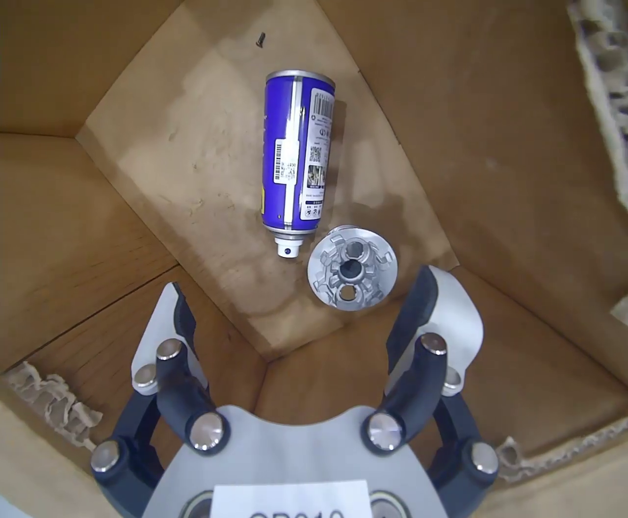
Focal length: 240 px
width of the blue spray can	4.4 cm
the blue spray can overall length	12.1 cm
measured distance the small black screw near [261, 38] to the blue spray can near [296, 163]	9.9 cm
